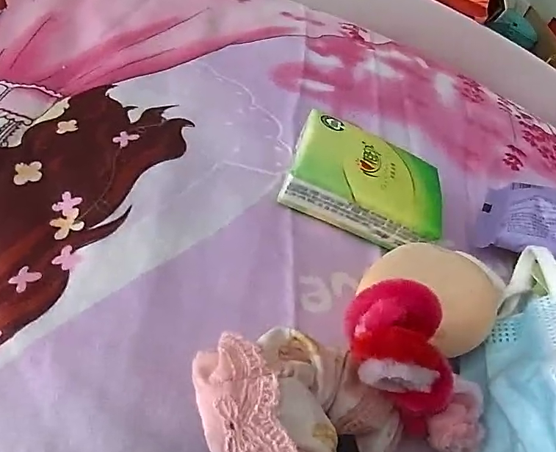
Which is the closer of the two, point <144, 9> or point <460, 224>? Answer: I'd say point <460, 224>.
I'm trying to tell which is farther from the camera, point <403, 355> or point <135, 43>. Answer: That's point <135, 43>.
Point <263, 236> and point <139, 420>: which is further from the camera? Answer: Point <263, 236>, I'd say.
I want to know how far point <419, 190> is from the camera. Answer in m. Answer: The camera is 0.18 metres from point <419, 190>.
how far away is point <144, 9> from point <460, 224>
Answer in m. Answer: ~0.23 metres
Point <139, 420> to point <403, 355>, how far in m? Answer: My estimate is 0.07 metres.
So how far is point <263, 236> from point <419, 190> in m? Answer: Around 0.07 metres.
